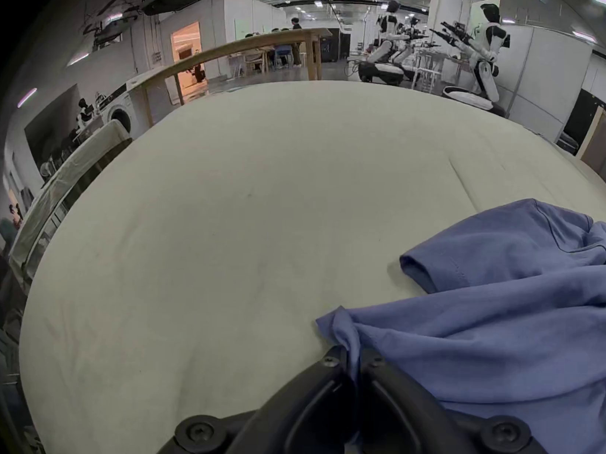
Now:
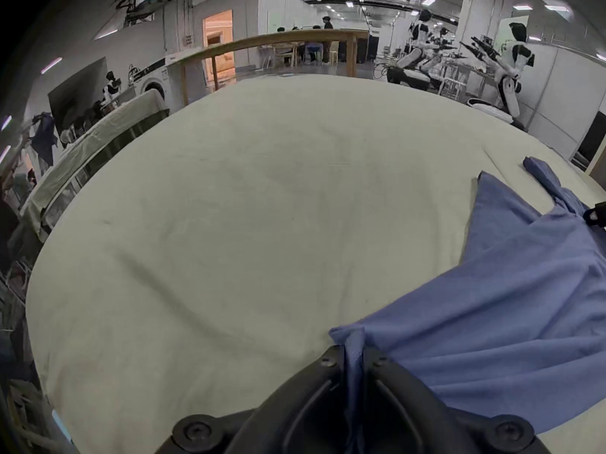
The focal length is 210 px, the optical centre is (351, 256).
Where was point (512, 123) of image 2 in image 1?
[492, 109]
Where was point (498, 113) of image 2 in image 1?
[477, 101]
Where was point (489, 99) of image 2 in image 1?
[466, 86]
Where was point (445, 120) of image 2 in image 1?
[400, 121]
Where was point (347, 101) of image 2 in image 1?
[272, 119]
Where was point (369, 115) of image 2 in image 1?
[287, 136]
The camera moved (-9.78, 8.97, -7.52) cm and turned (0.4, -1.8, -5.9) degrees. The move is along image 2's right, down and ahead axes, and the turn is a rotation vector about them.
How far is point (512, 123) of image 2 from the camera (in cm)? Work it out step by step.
In image 1: (492, 109)
Lens distortion: too large to triangulate
Estimated depth ≈ 153.9 cm
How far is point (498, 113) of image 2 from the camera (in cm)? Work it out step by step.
In image 1: (477, 101)
Lens distortion: too large to triangulate
Estimated depth ≈ 155.8 cm
